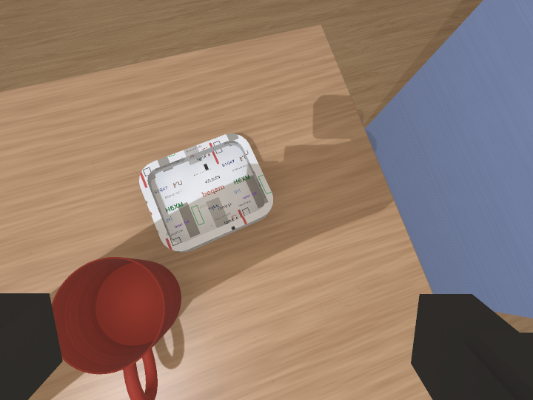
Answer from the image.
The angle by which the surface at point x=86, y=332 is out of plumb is 2°.
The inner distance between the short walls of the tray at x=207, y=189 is 10.7 cm.
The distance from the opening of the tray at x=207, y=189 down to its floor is 1.3 cm.
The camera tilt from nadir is 14°.
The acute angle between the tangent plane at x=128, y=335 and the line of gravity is 90°.
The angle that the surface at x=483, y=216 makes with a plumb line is 0°.
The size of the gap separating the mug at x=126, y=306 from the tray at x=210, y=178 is 1.8 cm.
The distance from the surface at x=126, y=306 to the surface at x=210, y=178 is 15.4 cm.
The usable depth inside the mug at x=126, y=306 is 6.9 cm.
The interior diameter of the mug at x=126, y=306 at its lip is 8.2 cm.
